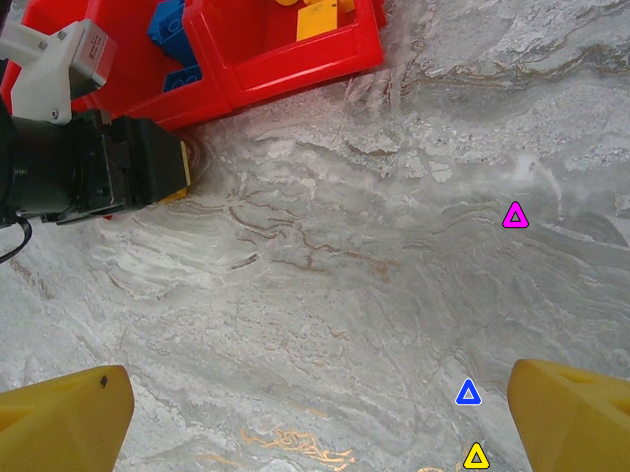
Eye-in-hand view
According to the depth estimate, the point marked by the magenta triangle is 8.4 in from the camera.
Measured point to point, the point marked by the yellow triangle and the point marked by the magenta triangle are 5.0 in apart.
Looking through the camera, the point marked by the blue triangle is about 7.8 in away.
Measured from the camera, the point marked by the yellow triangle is 7.4 in away.
